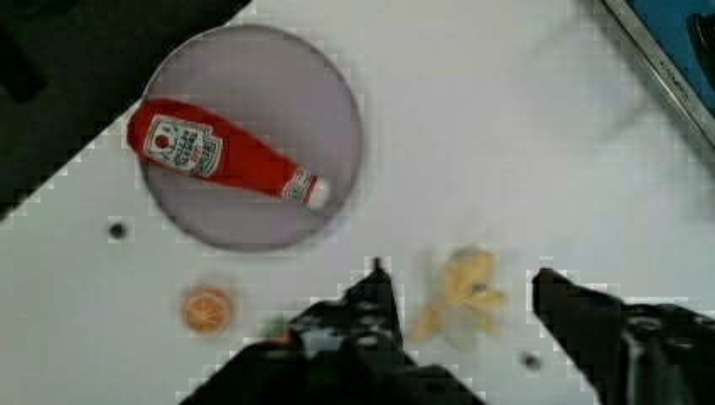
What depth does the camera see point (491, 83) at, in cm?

61 cm.

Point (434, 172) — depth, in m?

0.60 m.

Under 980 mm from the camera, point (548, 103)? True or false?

True.

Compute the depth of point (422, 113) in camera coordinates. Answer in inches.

24 in.

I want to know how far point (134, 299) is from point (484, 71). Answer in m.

0.47 m.

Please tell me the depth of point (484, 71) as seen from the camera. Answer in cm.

61 cm.

